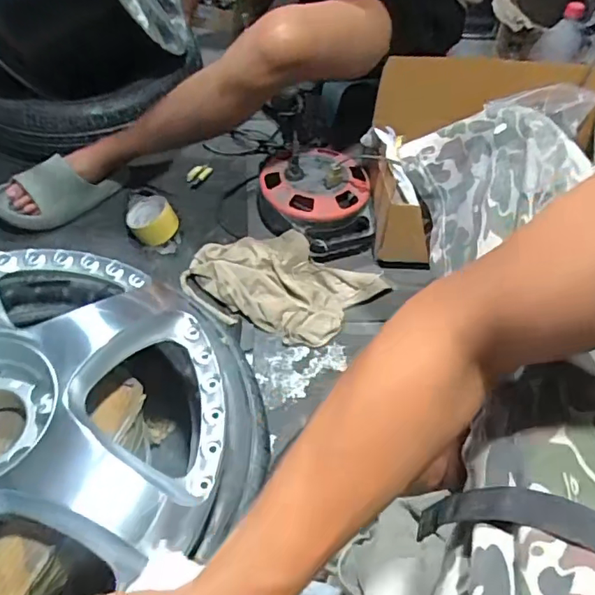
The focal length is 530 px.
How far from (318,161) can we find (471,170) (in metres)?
0.508

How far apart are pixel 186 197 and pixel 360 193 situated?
355 mm

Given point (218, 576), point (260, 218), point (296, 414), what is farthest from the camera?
point (260, 218)

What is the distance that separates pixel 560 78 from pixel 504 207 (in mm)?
675

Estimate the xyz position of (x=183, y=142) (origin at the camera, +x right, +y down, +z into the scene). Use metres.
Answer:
(-0.207, -0.282, 0.937)

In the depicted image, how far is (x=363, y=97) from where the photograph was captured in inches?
41.45

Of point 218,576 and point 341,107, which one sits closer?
point 218,576

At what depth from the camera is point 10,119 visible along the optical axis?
3.326 ft

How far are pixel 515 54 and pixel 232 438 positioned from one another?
103.6 centimetres

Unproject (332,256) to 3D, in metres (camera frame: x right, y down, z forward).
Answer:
(0.063, -0.074, 0.954)

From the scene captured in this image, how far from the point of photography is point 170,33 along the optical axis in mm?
1100

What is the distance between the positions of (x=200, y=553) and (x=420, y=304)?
0.331 metres

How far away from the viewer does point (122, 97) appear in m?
1.034

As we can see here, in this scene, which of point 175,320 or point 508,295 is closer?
point 508,295

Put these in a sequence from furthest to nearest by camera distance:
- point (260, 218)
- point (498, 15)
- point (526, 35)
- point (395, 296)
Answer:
point (498, 15) > point (526, 35) > point (260, 218) > point (395, 296)

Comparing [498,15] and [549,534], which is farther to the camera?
[498,15]

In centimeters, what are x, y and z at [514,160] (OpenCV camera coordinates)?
(20.2, -12.8, 49.9)

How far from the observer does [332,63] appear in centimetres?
85.5

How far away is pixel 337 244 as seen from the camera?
36.57 inches

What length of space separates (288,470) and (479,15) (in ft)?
4.956

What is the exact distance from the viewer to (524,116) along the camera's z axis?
0.514 meters

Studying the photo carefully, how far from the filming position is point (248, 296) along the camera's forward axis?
34.24 inches

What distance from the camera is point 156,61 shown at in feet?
3.492
